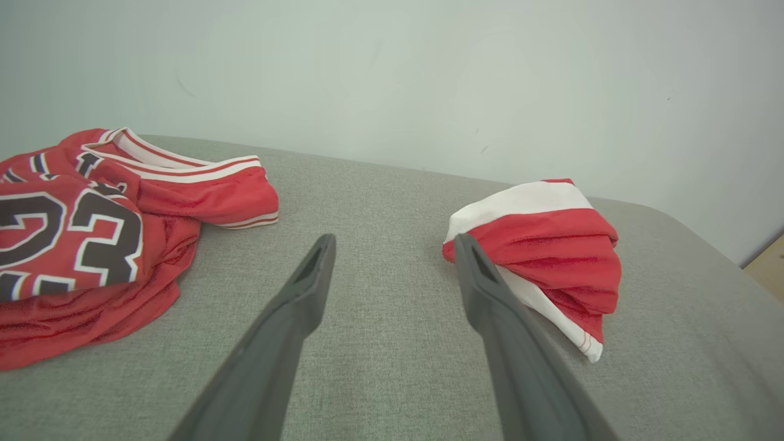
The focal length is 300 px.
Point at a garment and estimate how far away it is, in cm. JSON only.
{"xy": [538, 245], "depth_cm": 24.3}
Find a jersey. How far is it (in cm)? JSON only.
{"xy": [92, 233], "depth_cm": 15.7}
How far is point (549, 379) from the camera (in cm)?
5.6
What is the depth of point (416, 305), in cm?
23.4
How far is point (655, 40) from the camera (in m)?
0.541
